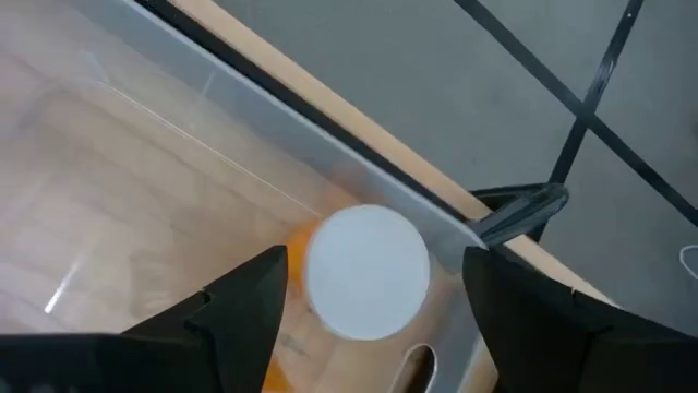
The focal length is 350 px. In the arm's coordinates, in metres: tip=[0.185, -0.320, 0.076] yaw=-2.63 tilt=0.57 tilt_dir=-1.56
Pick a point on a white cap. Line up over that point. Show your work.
White cap: at (366, 255)
Where the gripper would land: (369, 257)
Offset right in the image ≈ -0.001 m
Offset up in the image ≈ 0.000 m
Image right, in the arm's axes = (cos(yaw), sin(yaw)) = (cos(-2.63), sin(-2.63)) = (-0.872, -0.490)
Image up, in the arm's axes = (-sin(yaw), cos(yaw)) = (0.490, -0.872)
Move = offset right × image right + offset up × image up = -0.001 × (-0.872, -0.490) + 0.000 × (0.490, -0.872) = (0.001, 0.000) m
Goal = tip + move = (0.185, -0.320) + (0.001, 0.000) = (0.186, -0.320) m
Length of the move = √(0.001² + 0.000²) = 0.001 m
Lined up before the move (within 0.02 m)? 0.001 < 0.02, so yes
